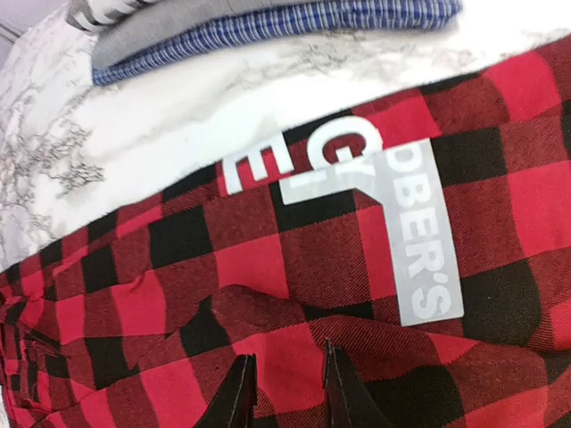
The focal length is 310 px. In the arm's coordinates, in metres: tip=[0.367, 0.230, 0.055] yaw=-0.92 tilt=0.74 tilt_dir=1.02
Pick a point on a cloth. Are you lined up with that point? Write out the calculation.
Cloth: pixel (128, 323)
Going straight down, the gripper lands at: (298, 353)
Gap right in the image: about -0.107 m
Gap up in the image: about 0.002 m
Image right, in the arm's axes = (cos(yaw), sin(yaw)) = (cos(-0.92), sin(-0.92)) = (0.606, -0.796)
Image up, in the arm's axes = (-sin(yaw), cos(yaw)) = (0.796, 0.606)
Move = gap right * image right + gap up * image up = -0.107 * (0.606, -0.796) + 0.002 * (0.796, 0.606) = (-0.063, 0.086) m
New position = tip + move = (0.367, 0.230) + (-0.063, 0.086) = (0.304, 0.316) m
Distance to move = sqrt((-0.063)^2 + 0.086^2) = 0.107 m
Lined up (within 0.02 m)? 0.107 >= 0.02, so no
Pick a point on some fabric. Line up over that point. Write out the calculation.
Fabric: pixel (259, 26)
Going straight down, the gripper lands at: (298, 353)
Gap right in the image: about -0.021 m
Gap up in the image: about 0.177 m
Image right, in the arm's axes = (cos(yaw), sin(yaw)) = (cos(-0.92), sin(-0.92)) = (0.606, -0.796)
Image up, in the arm's axes = (-sin(yaw), cos(yaw)) = (0.796, 0.606)
Move = gap right * image right + gap up * image up = -0.021 * (0.606, -0.796) + 0.177 * (0.796, 0.606) = (0.128, 0.124) m
New position = tip + move = (0.367, 0.230) + (0.128, 0.124) = (0.495, 0.354) m
Distance to move = sqrt(0.128^2 + 0.124^2) = 0.178 m
Lined up to begin with (within 0.02 m)? 0.178 >= 0.02, so no
